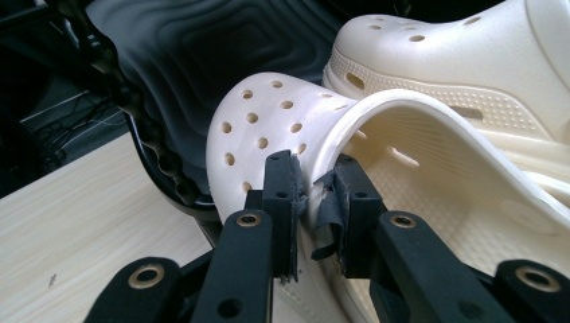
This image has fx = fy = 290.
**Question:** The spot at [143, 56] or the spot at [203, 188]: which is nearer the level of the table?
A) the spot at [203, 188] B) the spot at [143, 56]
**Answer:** A

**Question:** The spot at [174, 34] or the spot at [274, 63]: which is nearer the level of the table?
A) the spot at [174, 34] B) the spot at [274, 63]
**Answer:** B

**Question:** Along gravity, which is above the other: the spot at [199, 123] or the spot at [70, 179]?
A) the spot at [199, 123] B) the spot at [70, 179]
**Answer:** A

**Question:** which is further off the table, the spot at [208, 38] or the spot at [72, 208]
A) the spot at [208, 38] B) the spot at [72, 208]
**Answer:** A

